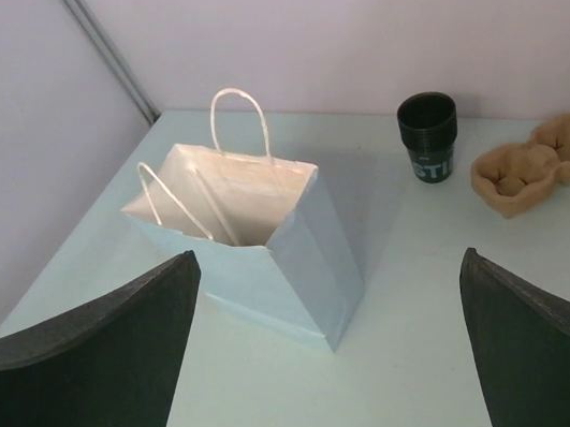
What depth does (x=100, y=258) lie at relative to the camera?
0.92 metres

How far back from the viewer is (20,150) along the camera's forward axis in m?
0.95

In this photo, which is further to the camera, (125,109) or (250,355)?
(125,109)

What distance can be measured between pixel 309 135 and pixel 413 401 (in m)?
0.56

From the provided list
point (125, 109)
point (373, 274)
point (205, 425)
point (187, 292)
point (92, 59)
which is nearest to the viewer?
point (187, 292)

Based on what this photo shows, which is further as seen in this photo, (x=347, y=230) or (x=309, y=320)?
(x=347, y=230)

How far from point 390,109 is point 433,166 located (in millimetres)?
227

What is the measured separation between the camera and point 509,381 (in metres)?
0.10

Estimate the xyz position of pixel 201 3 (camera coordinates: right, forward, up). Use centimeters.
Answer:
(-15.5, 88.4, 39.4)

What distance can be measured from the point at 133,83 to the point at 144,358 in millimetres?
1141

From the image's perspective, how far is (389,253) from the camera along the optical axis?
71.4cm

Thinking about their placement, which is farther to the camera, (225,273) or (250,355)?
(250,355)

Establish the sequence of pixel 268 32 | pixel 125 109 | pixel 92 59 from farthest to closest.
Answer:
pixel 125 109 > pixel 92 59 > pixel 268 32

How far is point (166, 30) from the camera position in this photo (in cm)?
97.3

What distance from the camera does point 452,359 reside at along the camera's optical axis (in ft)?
1.91

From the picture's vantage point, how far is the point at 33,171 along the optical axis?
3.218ft

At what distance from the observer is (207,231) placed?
2.102ft

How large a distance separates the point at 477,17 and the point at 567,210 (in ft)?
1.08

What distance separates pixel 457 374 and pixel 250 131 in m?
0.67

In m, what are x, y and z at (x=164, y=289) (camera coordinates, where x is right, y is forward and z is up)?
(-0.031, 0.124, -0.020)

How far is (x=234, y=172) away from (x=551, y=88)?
549 millimetres

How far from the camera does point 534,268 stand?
619 mm

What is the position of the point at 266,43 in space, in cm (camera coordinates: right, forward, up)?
(-3.3, 89.8, 32.8)
